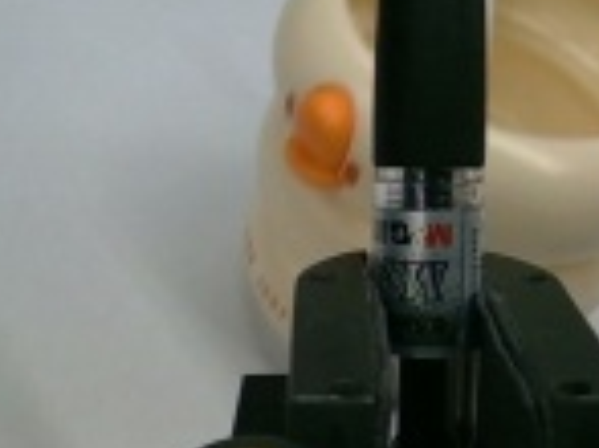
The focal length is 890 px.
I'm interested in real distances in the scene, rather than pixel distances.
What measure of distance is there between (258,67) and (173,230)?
0.086m

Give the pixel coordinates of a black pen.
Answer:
(429, 26)

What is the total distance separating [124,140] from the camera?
0.296m

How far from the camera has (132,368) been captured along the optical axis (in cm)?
24.0

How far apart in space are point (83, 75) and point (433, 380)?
0.251 m

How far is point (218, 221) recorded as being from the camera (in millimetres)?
279

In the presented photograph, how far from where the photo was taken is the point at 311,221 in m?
0.208

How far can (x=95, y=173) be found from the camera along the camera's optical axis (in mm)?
285

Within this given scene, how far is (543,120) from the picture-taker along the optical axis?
248mm

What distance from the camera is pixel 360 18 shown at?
0.723ft

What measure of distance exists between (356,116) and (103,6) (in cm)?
19.1

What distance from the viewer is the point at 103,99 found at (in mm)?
308

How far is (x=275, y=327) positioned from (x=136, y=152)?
0.088m

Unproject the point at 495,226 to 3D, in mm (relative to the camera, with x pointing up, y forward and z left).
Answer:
(-1, 179, -40)

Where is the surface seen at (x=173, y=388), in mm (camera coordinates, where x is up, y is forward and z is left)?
(-45, 238, 34)
